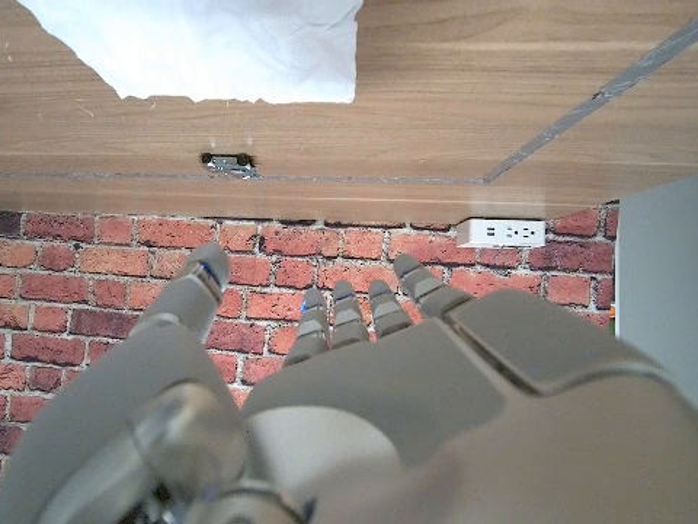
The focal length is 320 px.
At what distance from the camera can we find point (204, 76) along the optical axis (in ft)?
0.757

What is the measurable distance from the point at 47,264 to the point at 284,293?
581 millimetres

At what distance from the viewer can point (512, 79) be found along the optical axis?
0.821ft

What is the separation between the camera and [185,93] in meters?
0.252

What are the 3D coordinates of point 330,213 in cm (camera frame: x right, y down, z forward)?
(-4.1, -9.0, 65.6)

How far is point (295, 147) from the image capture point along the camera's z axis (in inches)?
14.08

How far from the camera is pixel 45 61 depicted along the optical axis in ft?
0.698

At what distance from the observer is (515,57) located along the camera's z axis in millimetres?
229

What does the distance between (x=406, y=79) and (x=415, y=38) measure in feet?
0.125

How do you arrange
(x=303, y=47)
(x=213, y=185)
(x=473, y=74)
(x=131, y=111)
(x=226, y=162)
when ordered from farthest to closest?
1. (x=213, y=185)
2. (x=226, y=162)
3. (x=131, y=111)
4. (x=473, y=74)
5. (x=303, y=47)

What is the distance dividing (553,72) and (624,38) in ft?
0.116

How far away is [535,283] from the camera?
0.750m

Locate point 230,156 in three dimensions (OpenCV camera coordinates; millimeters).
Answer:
(-145, -118, 380)

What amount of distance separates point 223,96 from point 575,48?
0.242 m

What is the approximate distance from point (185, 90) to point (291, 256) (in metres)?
0.487

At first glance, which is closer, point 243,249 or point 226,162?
point 226,162

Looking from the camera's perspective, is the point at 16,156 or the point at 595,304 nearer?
the point at 16,156

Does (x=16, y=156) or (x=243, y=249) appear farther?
(x=243, y=249)

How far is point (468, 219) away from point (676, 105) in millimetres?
381

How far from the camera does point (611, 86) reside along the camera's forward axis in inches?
10.29

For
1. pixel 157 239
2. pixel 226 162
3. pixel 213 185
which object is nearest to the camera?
pixel 226 162

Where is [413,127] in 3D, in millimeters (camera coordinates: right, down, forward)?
(58, -115, 316)

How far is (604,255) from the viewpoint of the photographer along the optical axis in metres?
0.761
